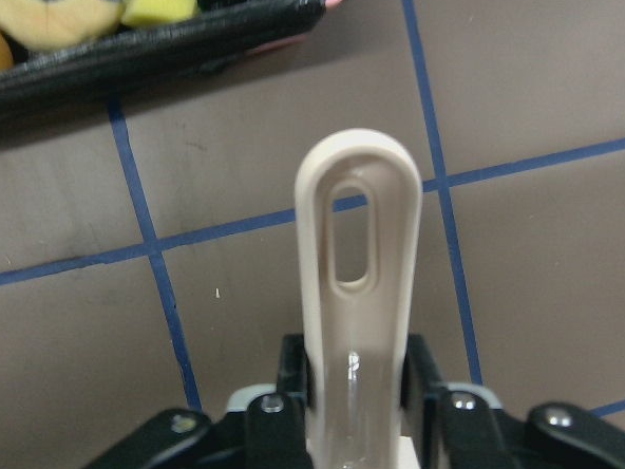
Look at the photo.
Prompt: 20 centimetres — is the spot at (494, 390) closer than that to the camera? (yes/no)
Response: No

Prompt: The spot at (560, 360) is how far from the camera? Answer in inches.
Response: Its depth is about 17.3 inches.

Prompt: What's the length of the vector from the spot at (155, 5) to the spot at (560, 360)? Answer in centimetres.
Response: roughly 43.2 centimetres

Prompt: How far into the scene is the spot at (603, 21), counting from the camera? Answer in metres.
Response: The spot at (603, 21) sits about 0.411 metres away.

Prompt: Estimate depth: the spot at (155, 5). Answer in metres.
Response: Close to 0.316 metres.

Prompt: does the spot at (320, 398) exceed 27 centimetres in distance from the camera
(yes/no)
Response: No

